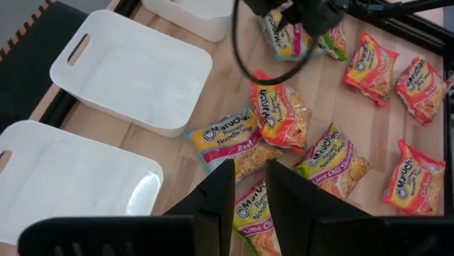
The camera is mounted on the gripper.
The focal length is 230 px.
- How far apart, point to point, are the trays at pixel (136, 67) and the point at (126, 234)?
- 428 mm
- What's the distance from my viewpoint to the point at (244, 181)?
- 398 mm
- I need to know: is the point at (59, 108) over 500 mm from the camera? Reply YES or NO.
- NO
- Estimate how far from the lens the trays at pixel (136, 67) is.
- 414 mm
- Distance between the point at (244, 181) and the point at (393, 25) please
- 541 mm
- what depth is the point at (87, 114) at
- 380 mm
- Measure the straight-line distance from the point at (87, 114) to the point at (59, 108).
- 38 mm
